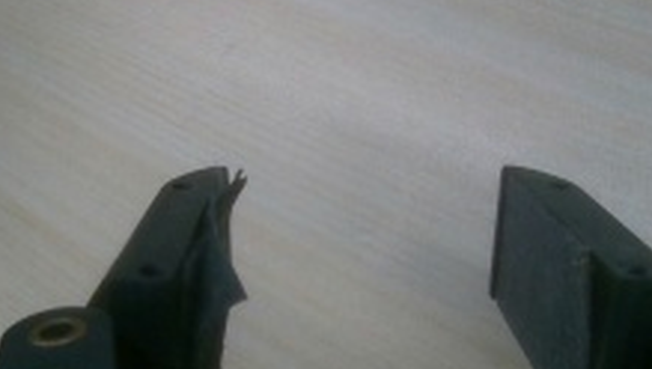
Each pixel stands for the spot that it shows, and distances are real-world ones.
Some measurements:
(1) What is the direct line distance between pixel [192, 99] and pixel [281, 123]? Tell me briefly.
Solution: The distance from pixel [192, 99] to pixel [281, 123] is 2.6 centimetres.
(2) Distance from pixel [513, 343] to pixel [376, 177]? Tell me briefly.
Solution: The distance from pixel [376, 177] to pixel [513, 343] is 4.5 centimetres.
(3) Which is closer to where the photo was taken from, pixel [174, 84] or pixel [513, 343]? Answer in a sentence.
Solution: Of pixel [174, 84] and pixel [513, 343], the shallower in depth is pixel [513, 343].
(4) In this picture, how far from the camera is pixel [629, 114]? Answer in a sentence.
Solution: From the viewpoint of this photo, pixel [629, 114] is 13.7 centimetres away.
